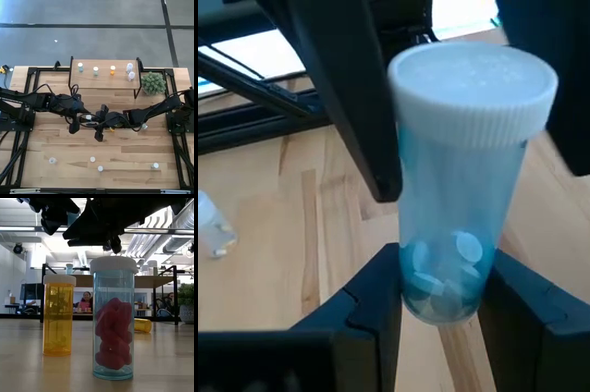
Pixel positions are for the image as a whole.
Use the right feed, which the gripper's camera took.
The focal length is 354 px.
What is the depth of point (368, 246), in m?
0.322
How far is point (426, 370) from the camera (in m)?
0.241
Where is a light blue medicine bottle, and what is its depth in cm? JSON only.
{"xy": [458, 185], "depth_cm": 6.4}
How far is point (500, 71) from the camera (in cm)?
6.3
